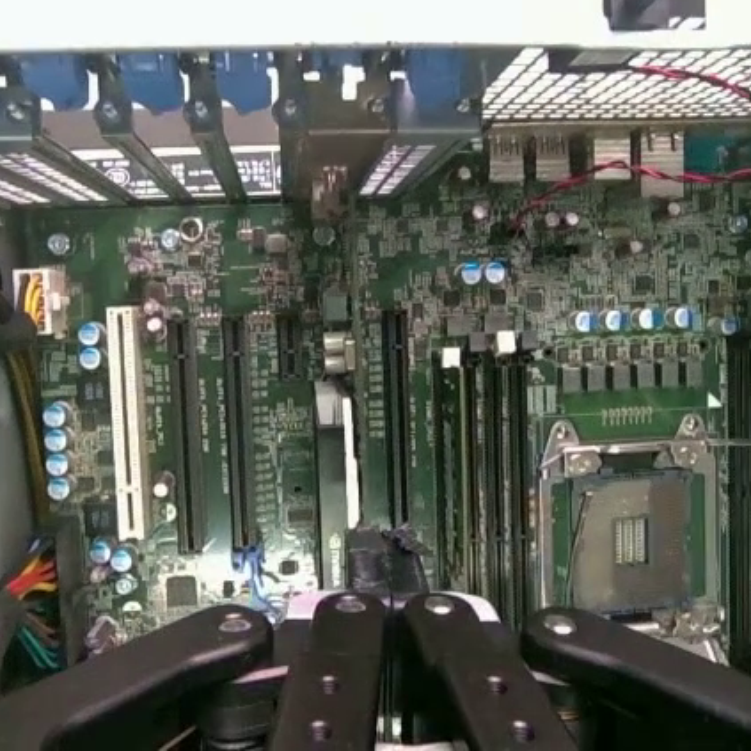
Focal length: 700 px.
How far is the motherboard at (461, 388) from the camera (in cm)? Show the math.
Actual size ≈ 27.0 cm
Opposite edges: (46, 412), (724, 374)
Size in pixels = √((724 - 46)² + (412 - 374)²) = 679 px
Distance from the camera = focal length × actual size / size in pixels = 700 × 27.0 / 679 = 27.8 cm
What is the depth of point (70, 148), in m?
0.175
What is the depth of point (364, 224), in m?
0.274
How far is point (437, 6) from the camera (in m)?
0.122
